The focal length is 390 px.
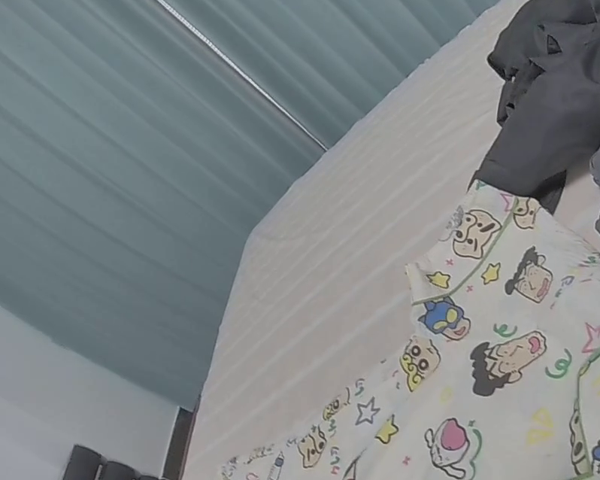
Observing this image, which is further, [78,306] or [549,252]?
[78,306]

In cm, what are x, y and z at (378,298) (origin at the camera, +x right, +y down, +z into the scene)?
(8.9, 6.7, 44.3)

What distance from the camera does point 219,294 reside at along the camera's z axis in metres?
1.922

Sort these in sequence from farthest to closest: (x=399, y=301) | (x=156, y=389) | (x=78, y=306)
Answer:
(x=156, y=389), (x=78, y=306), (x=399, y=301)

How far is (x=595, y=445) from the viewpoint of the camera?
0.138 metres

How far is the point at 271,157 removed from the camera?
1.558 m

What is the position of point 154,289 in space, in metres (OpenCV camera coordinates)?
(-0.711, 0.220, 1.923)

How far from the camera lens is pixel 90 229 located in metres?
1.764

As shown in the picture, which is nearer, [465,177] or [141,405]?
[465,177]

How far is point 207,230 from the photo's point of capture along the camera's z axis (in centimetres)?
174.4

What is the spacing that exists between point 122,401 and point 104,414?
151 millimetres

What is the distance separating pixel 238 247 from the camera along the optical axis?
177.5 cm

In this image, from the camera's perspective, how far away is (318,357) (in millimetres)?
475

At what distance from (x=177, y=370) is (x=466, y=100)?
2.104 metres

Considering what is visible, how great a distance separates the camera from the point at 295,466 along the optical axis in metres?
0.374

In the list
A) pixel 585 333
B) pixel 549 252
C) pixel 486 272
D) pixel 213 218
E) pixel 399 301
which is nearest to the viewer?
pixel 585 333

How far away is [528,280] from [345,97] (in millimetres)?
1289

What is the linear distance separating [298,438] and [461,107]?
56.8 cm

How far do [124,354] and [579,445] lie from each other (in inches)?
91.85

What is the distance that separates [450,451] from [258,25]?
1438mm

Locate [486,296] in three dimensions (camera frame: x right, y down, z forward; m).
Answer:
(0.152, 0.045, 0.293)

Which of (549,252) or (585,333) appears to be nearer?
(585,333)

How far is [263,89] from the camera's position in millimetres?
1429
